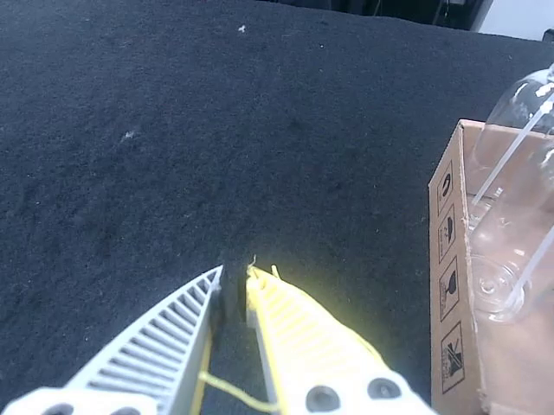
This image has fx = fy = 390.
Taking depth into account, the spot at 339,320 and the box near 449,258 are 5.9cm apart.
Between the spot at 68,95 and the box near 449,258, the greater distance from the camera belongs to the spot at 68,95.
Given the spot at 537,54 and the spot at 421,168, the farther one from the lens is the spot at 537,54.
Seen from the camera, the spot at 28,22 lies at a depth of 35.6cm.
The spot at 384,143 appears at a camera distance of 26.4cm.
